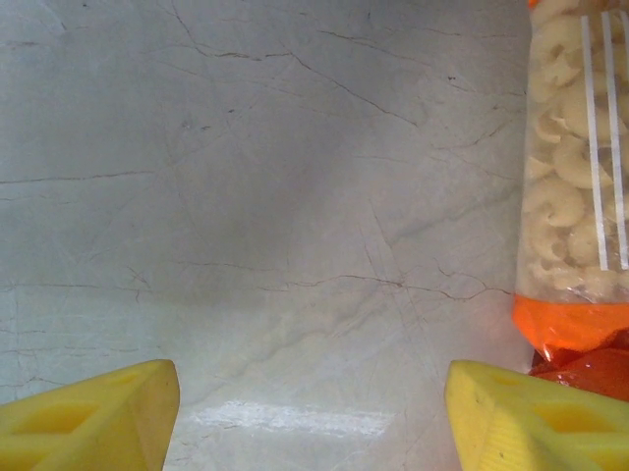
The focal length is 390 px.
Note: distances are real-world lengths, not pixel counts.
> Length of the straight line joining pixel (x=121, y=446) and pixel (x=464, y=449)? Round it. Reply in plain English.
That's roughly 7 cm.
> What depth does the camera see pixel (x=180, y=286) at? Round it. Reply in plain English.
Depth: 14 cm.
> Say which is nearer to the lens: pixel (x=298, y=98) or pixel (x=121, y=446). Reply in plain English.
Pixel (x=121, y=446) is closest.
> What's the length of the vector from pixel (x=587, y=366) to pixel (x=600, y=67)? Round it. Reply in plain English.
That's roughly 11 cm.
